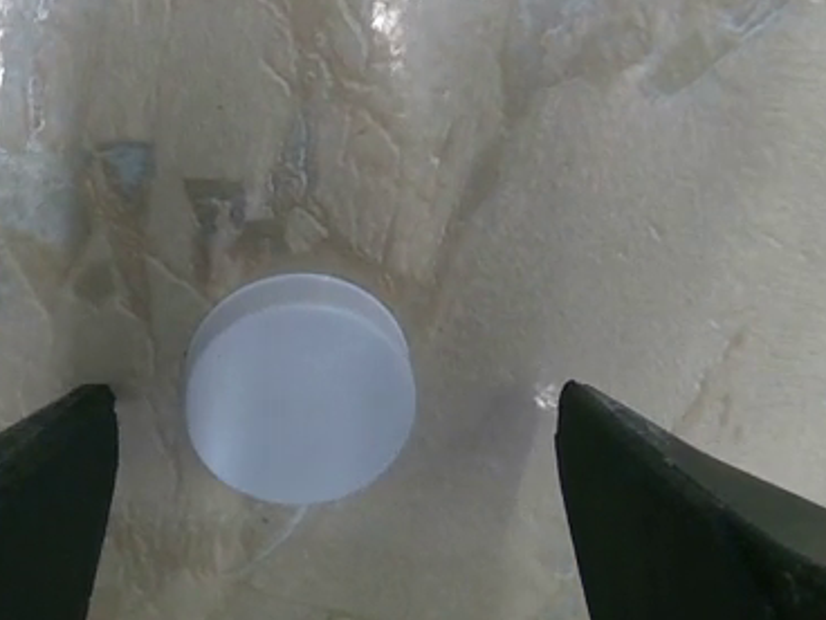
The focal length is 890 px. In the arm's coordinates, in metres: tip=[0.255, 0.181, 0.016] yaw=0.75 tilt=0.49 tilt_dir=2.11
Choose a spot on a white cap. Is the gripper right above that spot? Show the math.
White cap: pixel (297, 367)
Where the gripper would land: (330, 382)
Error right in the image ≈ -0.006 m
Error up in the image ≈ 0.003 m
Image right, in the arm's axes = (cos(yaw), sin(yaw)) = (cos(0.75), sin(0.75)) = (0.732, 0.682)
Image up, in the arm's axes = (-sin(yaw), cos(yaw)) = (-0.682, 0.732)
Move = error right × image right + error up × image up = -0.006 × (0.732, 0.682) + 0.003 × (-0.682, 0.732) = (-0.006, -0.002) m
Goal = tip + move = (0.255, 0.181) + (-0.006, -0.002) = (0.249, 0.179) m
Distance to move = √((-0.006)² + (-0.002)²) = 0.006 m
Lined up (within 0.02 m)? 0.006 < 0.02, so yes
